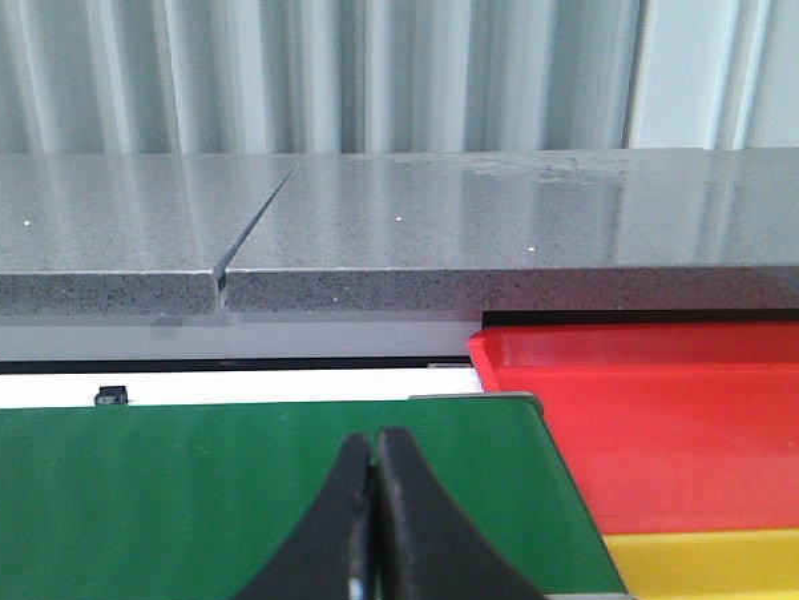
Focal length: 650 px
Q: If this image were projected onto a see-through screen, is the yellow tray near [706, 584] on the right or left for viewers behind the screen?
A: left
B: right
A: A
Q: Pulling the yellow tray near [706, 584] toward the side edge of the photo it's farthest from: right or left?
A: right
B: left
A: B
